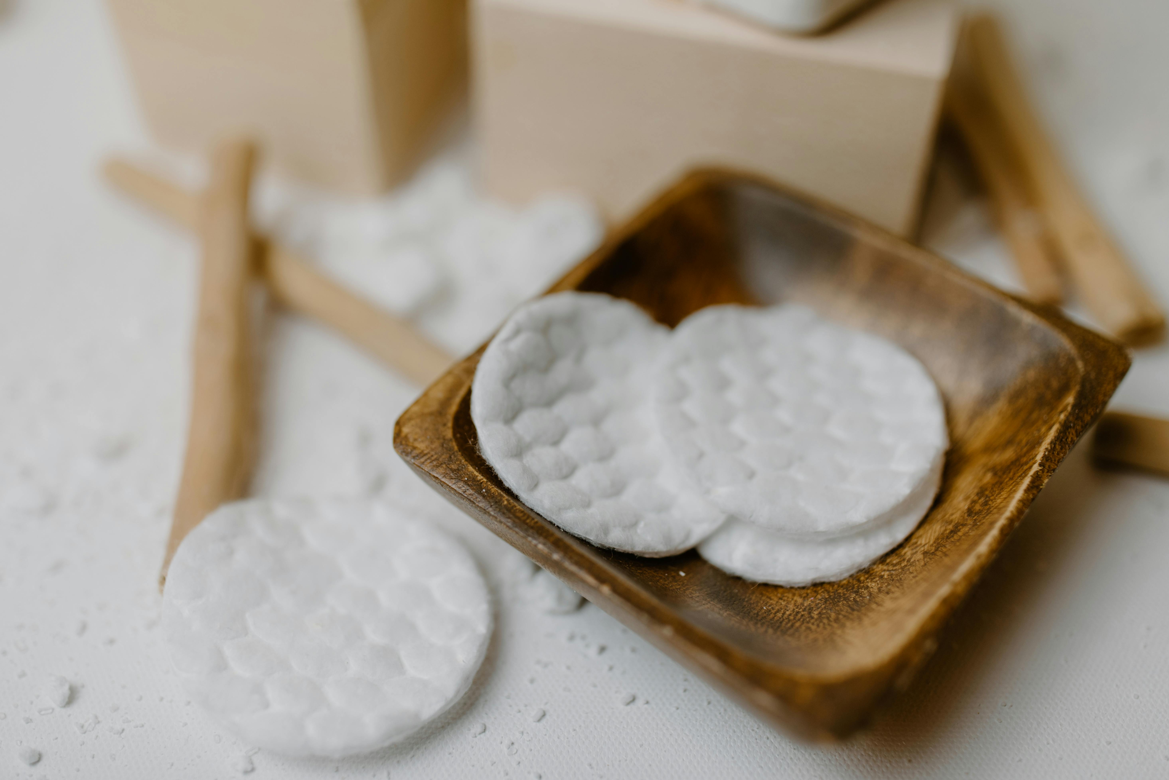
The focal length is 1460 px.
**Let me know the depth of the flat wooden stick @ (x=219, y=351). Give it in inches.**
11.5 inches.

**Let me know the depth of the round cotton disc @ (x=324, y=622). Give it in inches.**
9.8 inches.

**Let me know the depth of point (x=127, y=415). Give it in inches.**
11.5 inches.

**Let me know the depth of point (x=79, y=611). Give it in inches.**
10.3 inches.

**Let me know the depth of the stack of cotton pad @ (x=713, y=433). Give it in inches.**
10.1 inches.

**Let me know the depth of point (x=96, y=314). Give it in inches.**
12.3 inches.

